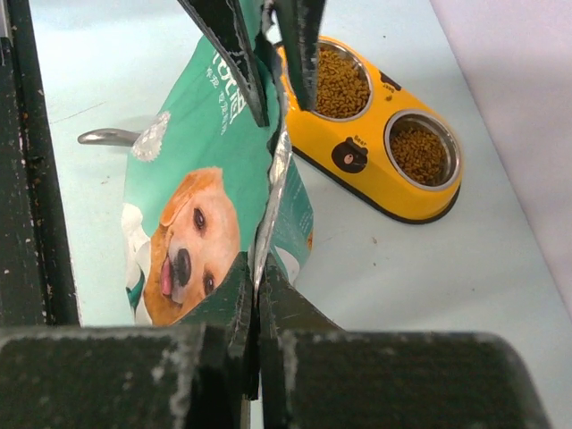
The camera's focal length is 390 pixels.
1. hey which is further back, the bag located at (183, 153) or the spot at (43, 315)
The spot at (43, 315) sits farther back.
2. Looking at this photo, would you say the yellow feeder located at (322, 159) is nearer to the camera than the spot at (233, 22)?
No.
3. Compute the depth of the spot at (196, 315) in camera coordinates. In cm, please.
Its depth is about 8.3 centimetres.
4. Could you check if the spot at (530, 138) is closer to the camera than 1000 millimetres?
Yes.
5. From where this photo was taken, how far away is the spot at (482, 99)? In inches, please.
It's roughly 28.4 inches from the lens.
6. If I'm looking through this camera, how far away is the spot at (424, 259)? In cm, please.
Its depth is about 58.6 centimetres.
